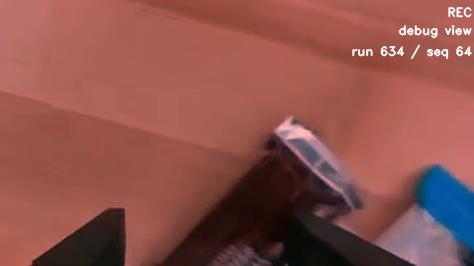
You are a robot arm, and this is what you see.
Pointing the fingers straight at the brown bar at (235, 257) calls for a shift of 5 mm right and 11 mm down.
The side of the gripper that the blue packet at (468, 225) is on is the right.
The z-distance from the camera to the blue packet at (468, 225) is 116 mm.
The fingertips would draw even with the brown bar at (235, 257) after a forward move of 6 mm.
